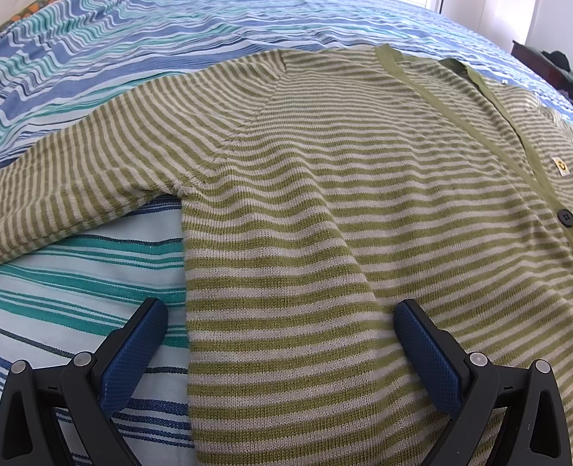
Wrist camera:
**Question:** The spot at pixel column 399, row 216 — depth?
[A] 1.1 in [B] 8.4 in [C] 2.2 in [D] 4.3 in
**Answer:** [D] 4.3 in

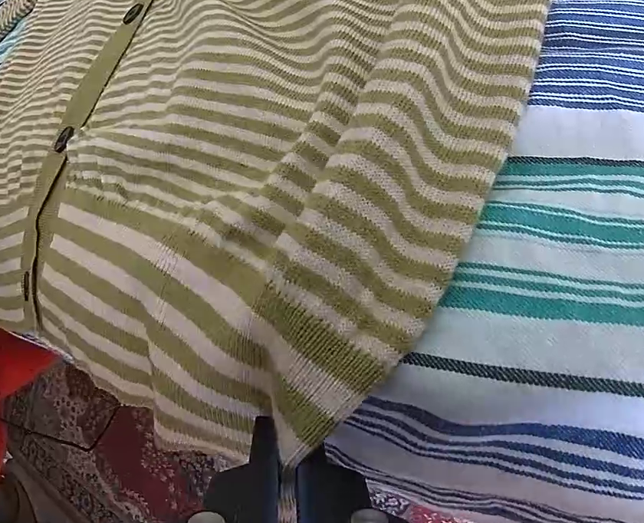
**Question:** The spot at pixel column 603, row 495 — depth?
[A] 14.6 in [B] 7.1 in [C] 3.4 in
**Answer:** [C] 3.4 in

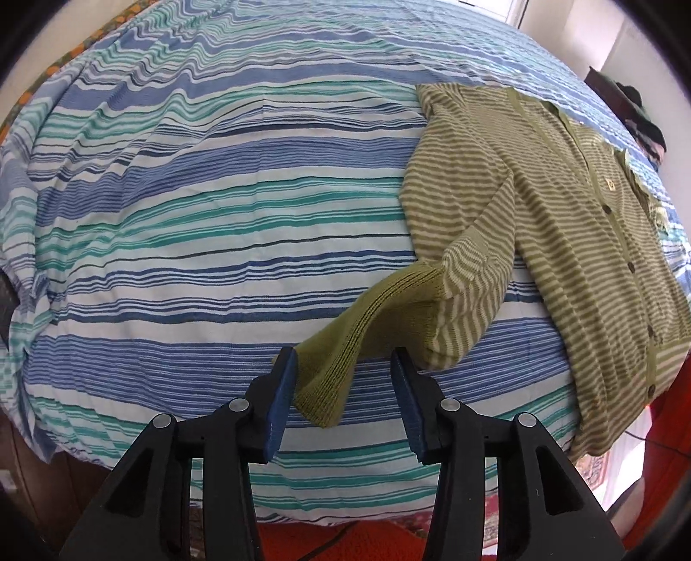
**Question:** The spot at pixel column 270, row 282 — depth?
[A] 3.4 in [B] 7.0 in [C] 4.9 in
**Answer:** [B] 7.0 in

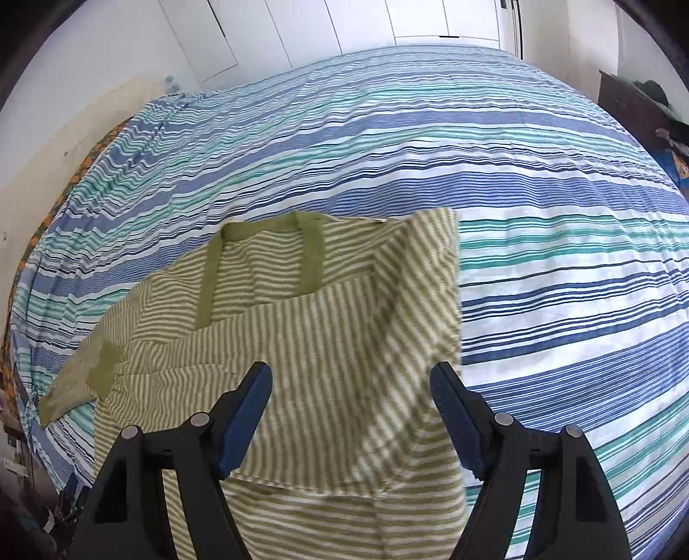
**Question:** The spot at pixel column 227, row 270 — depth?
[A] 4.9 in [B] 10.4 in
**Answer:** [B] 10.4 in

